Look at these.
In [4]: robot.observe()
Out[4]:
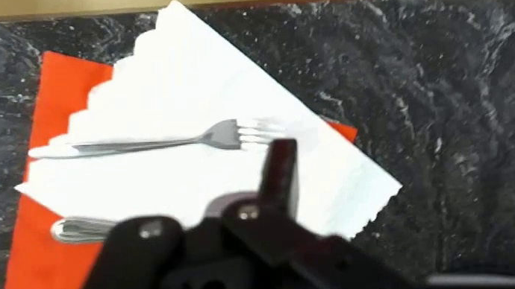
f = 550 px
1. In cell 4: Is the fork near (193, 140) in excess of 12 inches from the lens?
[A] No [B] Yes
[B]
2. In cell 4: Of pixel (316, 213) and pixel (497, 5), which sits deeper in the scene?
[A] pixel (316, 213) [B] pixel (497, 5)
[A]
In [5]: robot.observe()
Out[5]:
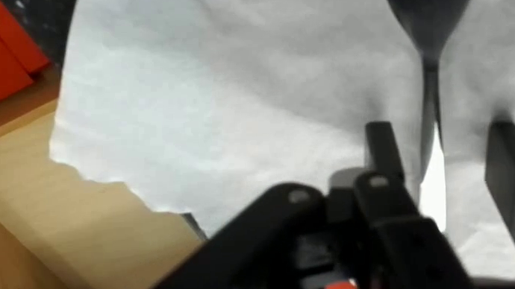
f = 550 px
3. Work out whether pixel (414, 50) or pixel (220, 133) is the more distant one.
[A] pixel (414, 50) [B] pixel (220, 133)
[B]
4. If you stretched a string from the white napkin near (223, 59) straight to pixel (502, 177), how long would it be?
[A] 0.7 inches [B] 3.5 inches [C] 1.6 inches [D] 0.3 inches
[B]
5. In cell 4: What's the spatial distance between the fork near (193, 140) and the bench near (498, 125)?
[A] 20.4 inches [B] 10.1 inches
[B]
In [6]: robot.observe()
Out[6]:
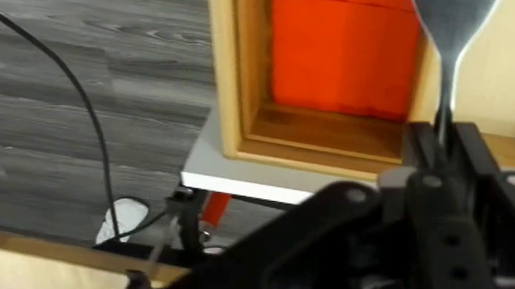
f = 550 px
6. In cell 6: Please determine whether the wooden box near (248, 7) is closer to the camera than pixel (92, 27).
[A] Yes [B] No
[A]
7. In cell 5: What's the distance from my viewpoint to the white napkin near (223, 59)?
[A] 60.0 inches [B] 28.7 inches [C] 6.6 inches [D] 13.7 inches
[C]
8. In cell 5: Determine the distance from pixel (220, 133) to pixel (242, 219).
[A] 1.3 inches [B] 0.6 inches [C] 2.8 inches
[C]
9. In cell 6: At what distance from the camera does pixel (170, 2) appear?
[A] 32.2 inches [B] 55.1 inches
[B]
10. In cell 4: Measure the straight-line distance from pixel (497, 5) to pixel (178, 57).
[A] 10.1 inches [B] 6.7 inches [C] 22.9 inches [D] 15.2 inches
[A]
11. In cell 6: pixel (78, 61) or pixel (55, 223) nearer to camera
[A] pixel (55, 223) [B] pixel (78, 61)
[B]
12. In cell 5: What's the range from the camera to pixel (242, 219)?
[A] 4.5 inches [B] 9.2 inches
[A]
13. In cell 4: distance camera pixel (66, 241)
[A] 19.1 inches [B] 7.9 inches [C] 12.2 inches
[A]
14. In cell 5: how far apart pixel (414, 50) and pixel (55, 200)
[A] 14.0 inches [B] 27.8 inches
[A]
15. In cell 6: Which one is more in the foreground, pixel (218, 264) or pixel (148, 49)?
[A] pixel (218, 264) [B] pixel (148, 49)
[A]
